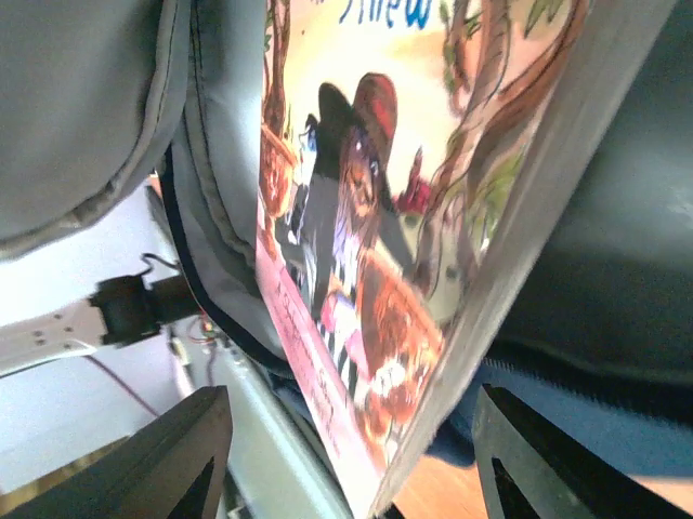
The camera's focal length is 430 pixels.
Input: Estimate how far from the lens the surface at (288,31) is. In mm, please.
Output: 128 millimeters
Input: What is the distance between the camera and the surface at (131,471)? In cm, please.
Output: 6.0 centimeters
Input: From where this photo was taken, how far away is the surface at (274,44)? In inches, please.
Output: 5.4 inches
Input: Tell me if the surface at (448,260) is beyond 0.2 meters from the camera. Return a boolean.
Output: False
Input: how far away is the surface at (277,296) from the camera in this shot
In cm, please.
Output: 18.6 centimeters
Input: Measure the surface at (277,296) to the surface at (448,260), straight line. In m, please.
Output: 0.114 meters
